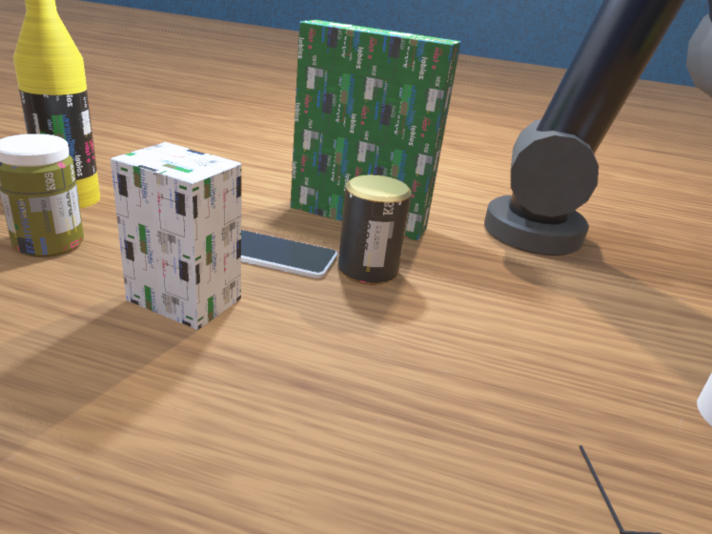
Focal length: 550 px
how far away is the phone at pixel 286,255 from the camera in this shot
(A) 66.6 centimeters
(B) 128.6 centimeters
(A) 66.6 centimeters
how far away is pixel 50,77 from the camera in this shot
(A) 272.6 centimeters
(B) 65.1 centimeters
(C) 104.9 centimeters
(D) 169.1 centimeters
(B) 65.1 centimeters
how far away is the jar at pixel 38,195 from the camera in this shot
(A) 104.8 centimeters
(B) 189.7 centimeters
(C) 57.9 centimeters
(D) 343.4 centimeters
(C) 57.9 centimeters
